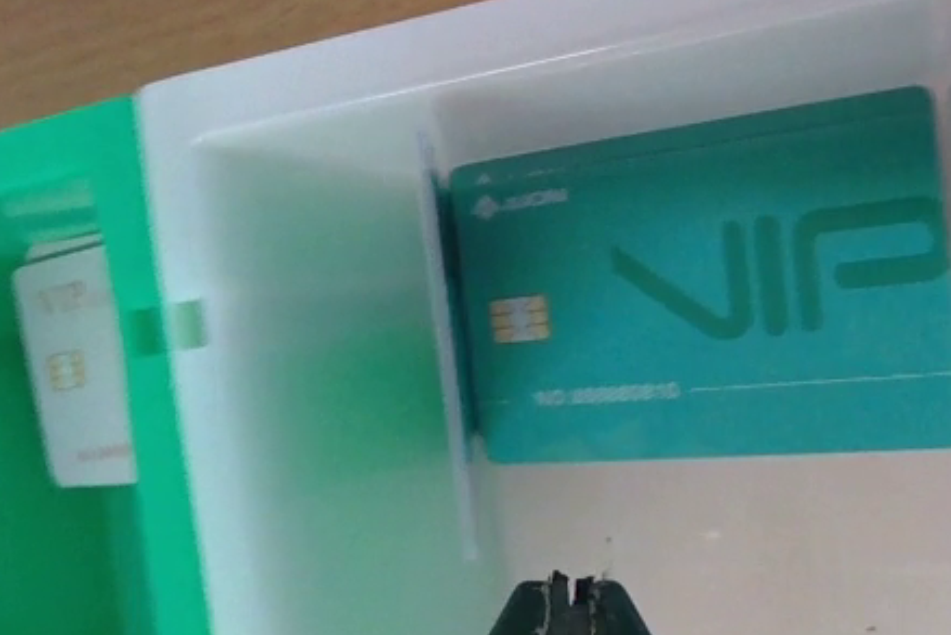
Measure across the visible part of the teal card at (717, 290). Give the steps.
True size ≈ 8.3 cm
Opposite edges: (465, 319), (949, 265)
Size in pixels = √((949 − 465)² + (319 − 265)²) = 487 px
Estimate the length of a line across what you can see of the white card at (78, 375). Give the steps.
True size ≈ 5.6 cm
Opposite edges: (56, 255), (98, 483)
Size in pixels = √((98 − 56)² + (483 − 255)²) = 232 px
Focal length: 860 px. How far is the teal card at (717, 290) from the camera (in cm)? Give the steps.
Distance = focal length × true size ÷ size in pixels = 860 × 8.3 ÷ 487 = 14.7 cm
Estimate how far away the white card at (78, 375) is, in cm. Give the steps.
Distance = focal length × true size ÷ size in pixels = 860 × 5.6 ÷ 232 = 20.8 cm
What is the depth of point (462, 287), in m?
0.161
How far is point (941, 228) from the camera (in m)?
0.130
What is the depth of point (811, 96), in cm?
13.1
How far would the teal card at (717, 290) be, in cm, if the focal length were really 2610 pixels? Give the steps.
Distance = focal length × true size ÷ size in pixels = 2610 × 8.3 ÷ 487 = 44.5 cm
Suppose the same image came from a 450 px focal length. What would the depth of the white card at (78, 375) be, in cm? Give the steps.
Distance = focal length × true size ÷ size in pixels = 450 × 5.6 ÷ 232 = 10.9 cm
